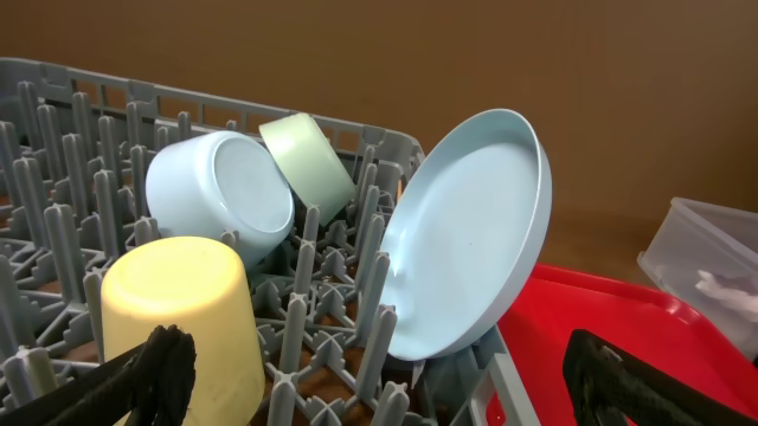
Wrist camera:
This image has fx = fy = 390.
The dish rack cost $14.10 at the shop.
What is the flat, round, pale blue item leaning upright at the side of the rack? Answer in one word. Plate
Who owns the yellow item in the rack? I can't tell from the photo.
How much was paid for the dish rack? $14.10
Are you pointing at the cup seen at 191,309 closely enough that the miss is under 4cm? no
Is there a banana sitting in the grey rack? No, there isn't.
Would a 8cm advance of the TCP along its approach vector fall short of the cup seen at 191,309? no
